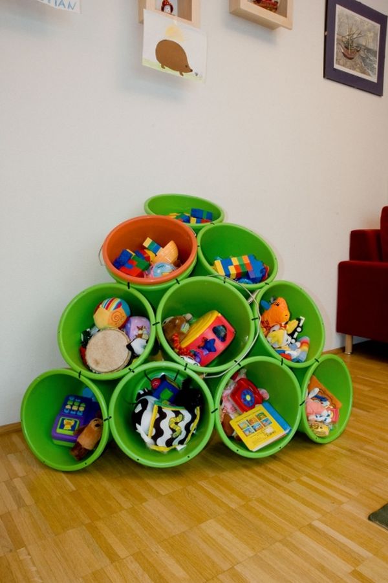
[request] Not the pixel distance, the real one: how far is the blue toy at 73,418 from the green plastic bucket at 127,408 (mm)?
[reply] They're about 214 millimeters apart.
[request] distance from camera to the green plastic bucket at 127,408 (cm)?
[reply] The green plastic bucket at 127,408 sits about 264.6 centimeters away.
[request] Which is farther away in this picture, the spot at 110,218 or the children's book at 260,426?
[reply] The spot at 110,218 is further.
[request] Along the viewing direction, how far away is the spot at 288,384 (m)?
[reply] It's about 2.611 meters away.
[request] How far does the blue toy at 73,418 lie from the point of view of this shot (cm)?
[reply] It's about 260.2 centimeters away.
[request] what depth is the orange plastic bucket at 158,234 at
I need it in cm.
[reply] It's roughly 278.8 centimeters from the lens.
